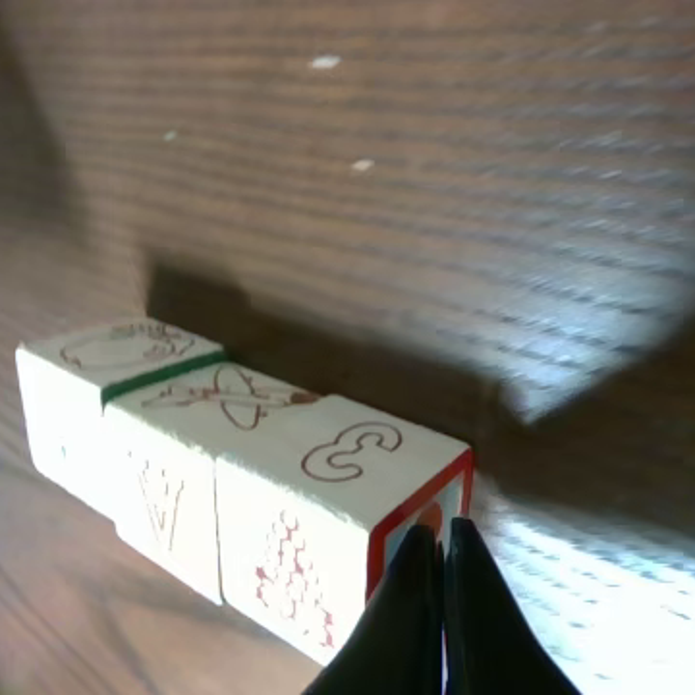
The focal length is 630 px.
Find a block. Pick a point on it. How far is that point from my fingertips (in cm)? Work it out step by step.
Where the fingertips would meet: at (429, 575), depth ~ 9.5 cm
Block: at (78, 367), depth ~ 11.8 cm
Ahead = object depth - fingertip depth = 11.8 - 9.5 = 2.3 cm
Right of the fingertips ~ -6.6 cm
Down from the fingertips ~ -3.1 cm
Total distance = sqrt(ahead**2 + right**2 + down**2) = sqrt(2.3**2 + (-6.6)**2 + (-3.1)**2) = 7.6 cm
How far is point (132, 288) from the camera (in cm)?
14.8
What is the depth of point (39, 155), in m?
0.155
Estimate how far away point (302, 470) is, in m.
0.095
